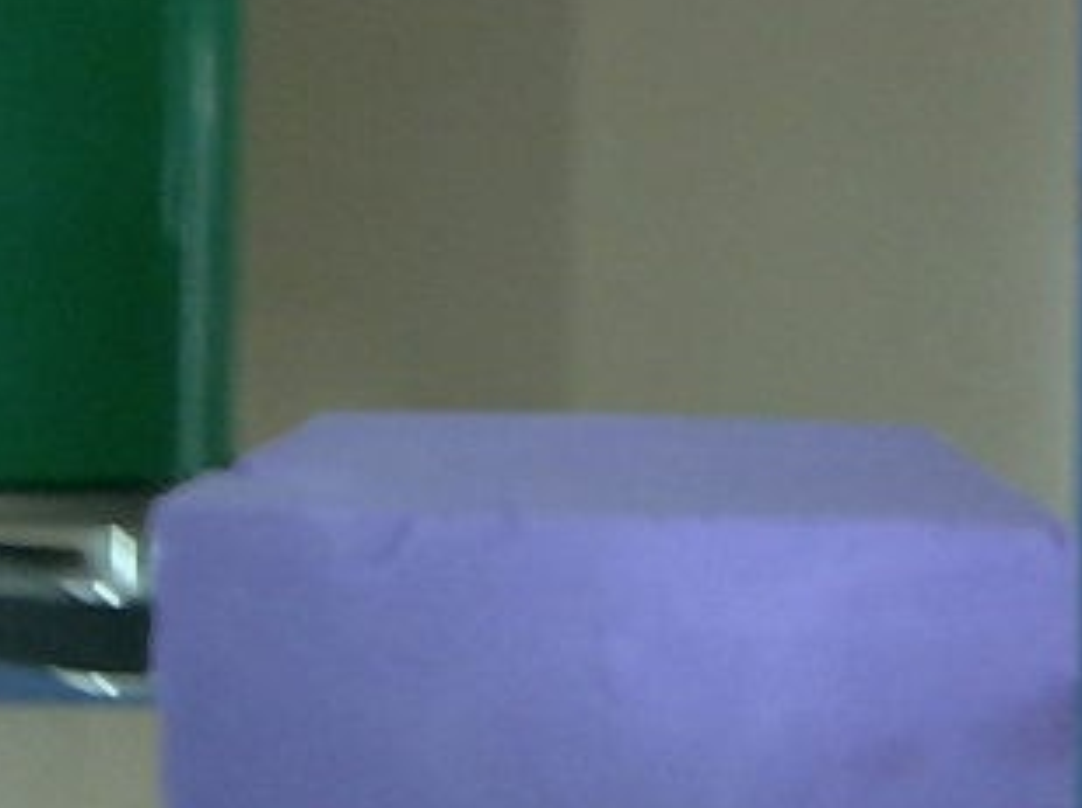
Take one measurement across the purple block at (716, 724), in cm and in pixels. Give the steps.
Actual size ≈ 6.0 cm
Edges: (162, 724), (1073, 724)
Size in the image = 1073 - 162 = 911 px
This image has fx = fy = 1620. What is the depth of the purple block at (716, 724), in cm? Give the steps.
Depth = focal length × actual size / size in the image = 1620 × 6.0 / 911 = 10.7 cm
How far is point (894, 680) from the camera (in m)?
0.107
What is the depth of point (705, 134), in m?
0.282
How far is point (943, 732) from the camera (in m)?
0.107
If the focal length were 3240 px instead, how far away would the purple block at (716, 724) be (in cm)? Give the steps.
Depth = focal length × actual size / size in the image = 3240 × 6.0 / 911 = 21.3 cm
